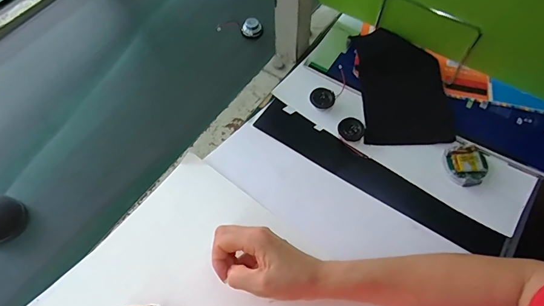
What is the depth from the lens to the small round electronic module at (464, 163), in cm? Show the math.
Edge pixels: (445, 166), (488, 166)
Physical span parallel to the image plane ≈ 5.8 cm
Apparent span = 488 − 445 = 43 px
Focal length ≈ 370 px
Distance from the camera = focal length × physical span / apparent span = 370 × 5.8 / 43 = 49.9 cm
